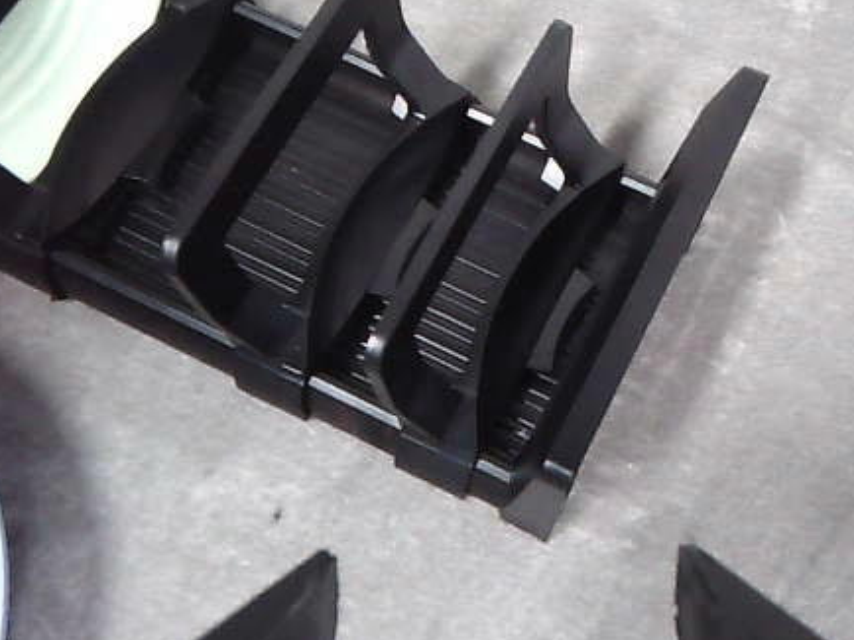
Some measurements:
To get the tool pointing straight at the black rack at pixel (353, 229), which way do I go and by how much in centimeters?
Left: 4.5 centimeters / up: 1.6 centimeters
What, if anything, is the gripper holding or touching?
The gripper is not holding or touching anything.
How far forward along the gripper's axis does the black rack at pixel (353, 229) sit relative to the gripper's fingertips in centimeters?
14.9 centimeters
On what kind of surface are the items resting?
A mottled grey surface
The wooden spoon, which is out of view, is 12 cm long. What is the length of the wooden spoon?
The wooden spoon is 12 cm long.
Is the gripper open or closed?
The gripper is open.
